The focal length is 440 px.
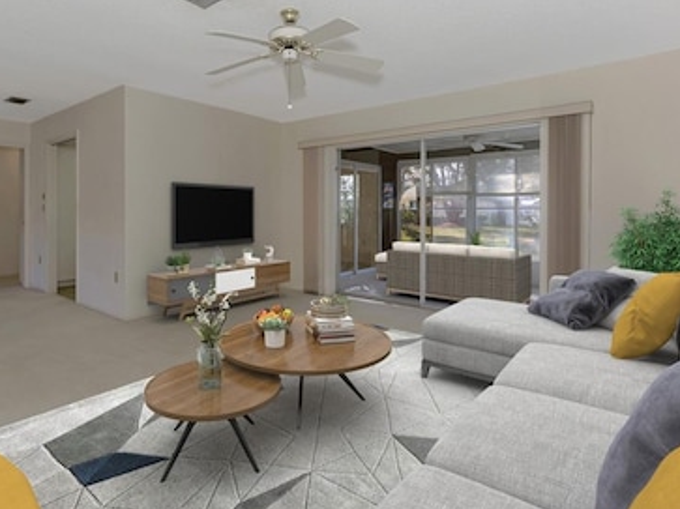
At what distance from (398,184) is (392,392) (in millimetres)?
5733

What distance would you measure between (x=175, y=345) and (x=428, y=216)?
3.82m

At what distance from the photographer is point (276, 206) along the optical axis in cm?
653

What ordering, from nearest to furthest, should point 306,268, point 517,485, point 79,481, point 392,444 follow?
1. point 517,485
2. point 79,481
3. point 392,444
4. point 306,268

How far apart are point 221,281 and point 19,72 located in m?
3.00

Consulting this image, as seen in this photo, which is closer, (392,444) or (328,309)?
(392,444)

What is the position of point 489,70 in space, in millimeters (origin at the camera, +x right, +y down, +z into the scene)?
(1358, -1778, 4336)

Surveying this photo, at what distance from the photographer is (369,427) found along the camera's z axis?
2.53 m

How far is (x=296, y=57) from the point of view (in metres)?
2.87

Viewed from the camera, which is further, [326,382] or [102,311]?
[102,311]

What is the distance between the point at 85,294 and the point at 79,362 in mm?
2117

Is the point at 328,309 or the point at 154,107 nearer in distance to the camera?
the point at 328,309

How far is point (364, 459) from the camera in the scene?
7.36 ft

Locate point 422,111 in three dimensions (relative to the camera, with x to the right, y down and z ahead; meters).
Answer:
(0.90, -1.71, 5.26)

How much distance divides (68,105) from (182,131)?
1.65m

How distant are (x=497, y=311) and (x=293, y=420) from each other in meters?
1.65

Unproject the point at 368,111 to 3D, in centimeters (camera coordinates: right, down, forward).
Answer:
(30, -187, 565)

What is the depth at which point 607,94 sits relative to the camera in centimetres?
437

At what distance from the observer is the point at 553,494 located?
4.65ft

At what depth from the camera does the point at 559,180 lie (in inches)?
184

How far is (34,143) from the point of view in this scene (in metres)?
5.80

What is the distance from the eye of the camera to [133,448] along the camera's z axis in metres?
2.15

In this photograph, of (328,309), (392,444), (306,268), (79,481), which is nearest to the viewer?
(79,481)
